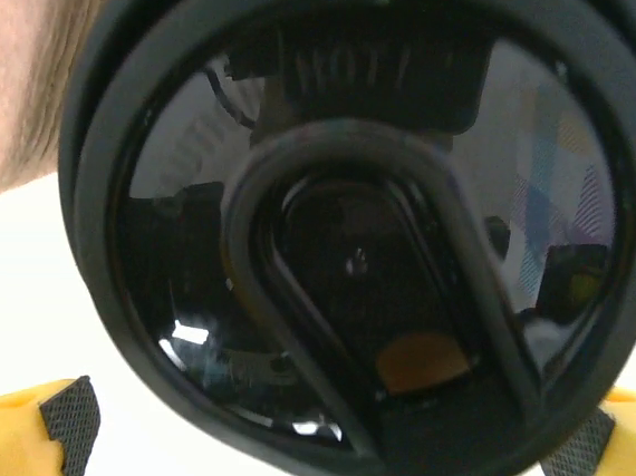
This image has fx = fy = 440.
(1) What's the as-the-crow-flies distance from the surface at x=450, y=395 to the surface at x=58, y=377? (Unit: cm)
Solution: about 23.0cm
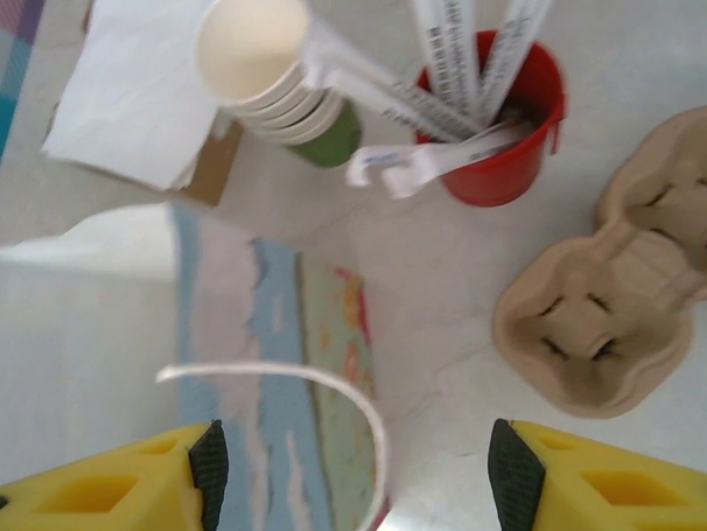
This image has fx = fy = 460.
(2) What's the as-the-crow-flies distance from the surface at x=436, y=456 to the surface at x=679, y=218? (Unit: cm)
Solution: about 26.2cm
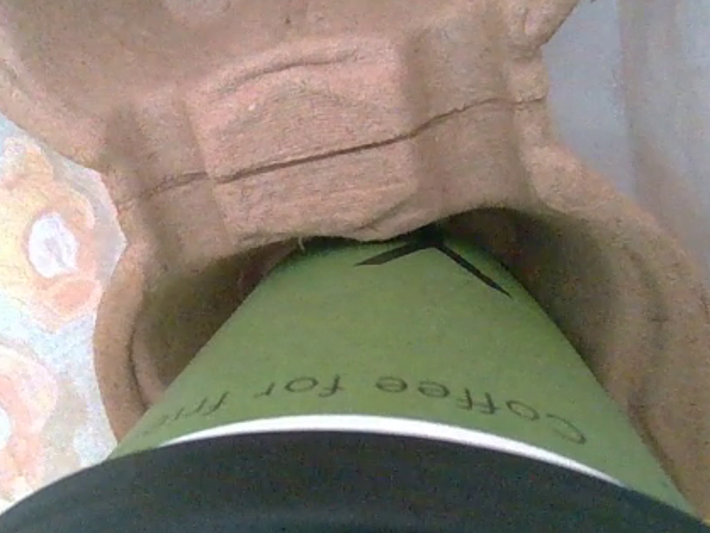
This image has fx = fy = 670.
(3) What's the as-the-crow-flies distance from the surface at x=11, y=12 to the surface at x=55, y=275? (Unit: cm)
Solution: about 6.8cm
